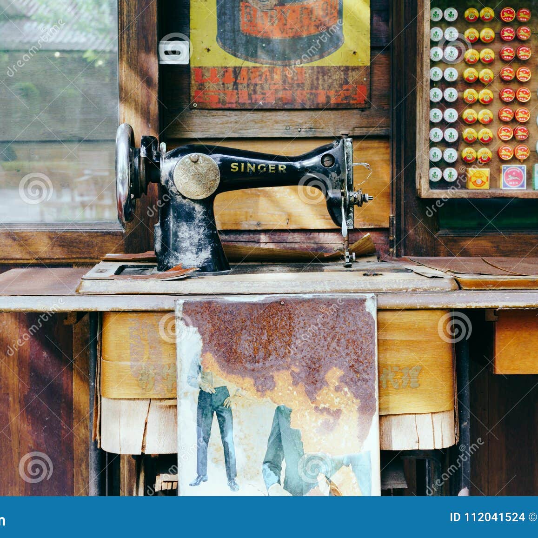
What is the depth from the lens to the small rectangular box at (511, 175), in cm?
215.0
